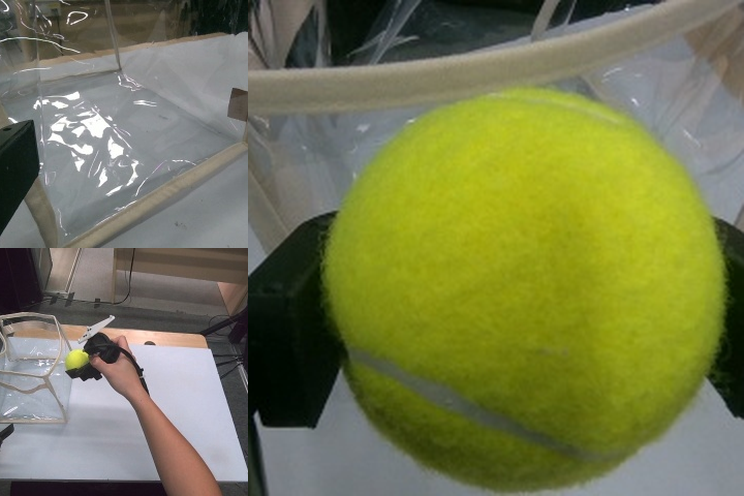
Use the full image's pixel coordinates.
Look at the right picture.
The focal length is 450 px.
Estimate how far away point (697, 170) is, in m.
0.328
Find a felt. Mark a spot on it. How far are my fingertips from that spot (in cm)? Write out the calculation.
Where the fingertips would meet: at (512, 282), depth: about 11.2 cm
Felt: at (525, 288), depth: about 6.2 cm
Ahead = object depth - fingertip depth = 6.2 - 11.2 = -5.0 cm
Right of the fingertips: about -0.2 cm
Down from the fingertips: about -0.3 cm
Straight-line distance = sqrt(ahead^2 + right^2 + down^2) = sqrt((-5.0)^2 + (-0.2)^2 + (-0.3)^2) = 5.0 cm
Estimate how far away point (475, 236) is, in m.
0.063
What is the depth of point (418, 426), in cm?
6.8
